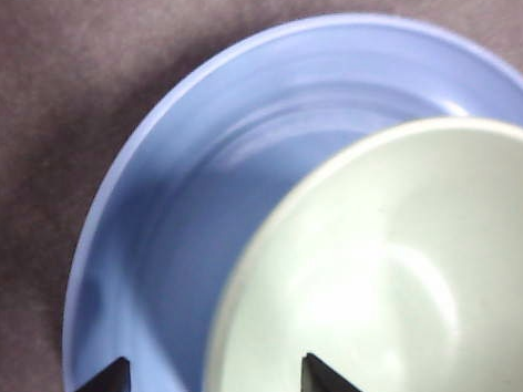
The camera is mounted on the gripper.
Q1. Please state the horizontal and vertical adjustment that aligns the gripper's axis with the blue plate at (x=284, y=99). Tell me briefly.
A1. 2.1 cm to the right and 5.9 cm up.

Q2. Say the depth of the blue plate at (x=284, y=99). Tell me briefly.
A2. Roughly 16.5 cm.

